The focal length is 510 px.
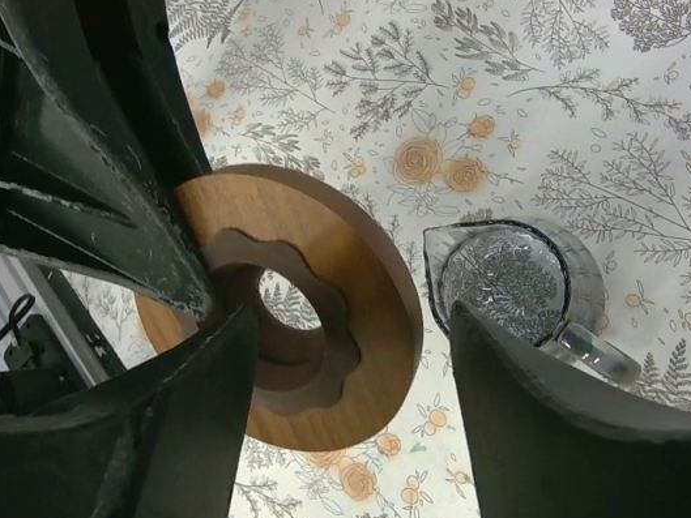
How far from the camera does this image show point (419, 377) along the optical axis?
38.5 centimetres

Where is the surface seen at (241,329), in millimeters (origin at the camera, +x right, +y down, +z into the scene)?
(-26, 17, 126)

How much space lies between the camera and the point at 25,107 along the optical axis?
0.449ft

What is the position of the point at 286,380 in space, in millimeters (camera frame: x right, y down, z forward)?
(-20, 40, 172)

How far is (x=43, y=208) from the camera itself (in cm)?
15.3

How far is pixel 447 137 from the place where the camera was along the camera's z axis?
400 millimetres

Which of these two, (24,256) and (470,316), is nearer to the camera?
(470,316)

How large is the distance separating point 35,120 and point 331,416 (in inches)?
4.77

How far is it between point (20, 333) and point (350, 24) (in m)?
0.490

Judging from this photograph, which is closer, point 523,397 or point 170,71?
point 523,397

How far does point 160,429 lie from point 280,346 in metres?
0.107

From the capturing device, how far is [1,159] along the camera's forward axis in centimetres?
14.4

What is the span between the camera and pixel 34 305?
1.935 ft

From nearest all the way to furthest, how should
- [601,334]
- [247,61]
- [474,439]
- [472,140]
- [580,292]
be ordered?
[474,439], [580,292], [601,334], [472,140], [247,61]

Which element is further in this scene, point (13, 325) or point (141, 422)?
point (13, 325)

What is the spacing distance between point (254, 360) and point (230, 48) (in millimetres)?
454

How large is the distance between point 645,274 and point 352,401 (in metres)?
0.259

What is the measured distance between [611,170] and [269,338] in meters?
0.279

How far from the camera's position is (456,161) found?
0.394 meters

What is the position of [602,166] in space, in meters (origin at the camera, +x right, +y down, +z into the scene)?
(0.178, -0.064, 0.347)

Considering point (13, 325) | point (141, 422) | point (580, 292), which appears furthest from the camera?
point (13, 325)

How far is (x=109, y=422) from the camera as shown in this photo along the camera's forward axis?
0.219 ft

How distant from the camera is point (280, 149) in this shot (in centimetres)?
46.9
